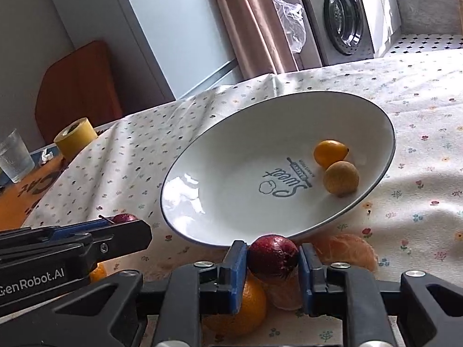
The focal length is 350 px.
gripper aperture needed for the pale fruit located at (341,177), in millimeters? 29 millimeters wide.
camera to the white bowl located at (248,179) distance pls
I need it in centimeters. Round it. Looks like 33 centimeters.
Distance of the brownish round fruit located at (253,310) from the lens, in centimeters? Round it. It's 19 centimeters away.
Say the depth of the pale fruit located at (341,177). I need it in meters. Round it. It's about 0.26 meters away.
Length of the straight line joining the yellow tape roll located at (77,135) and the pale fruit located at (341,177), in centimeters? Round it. About 51 centimeters, straight-line.
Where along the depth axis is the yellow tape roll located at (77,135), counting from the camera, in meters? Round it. Approximately 0.55 meters.
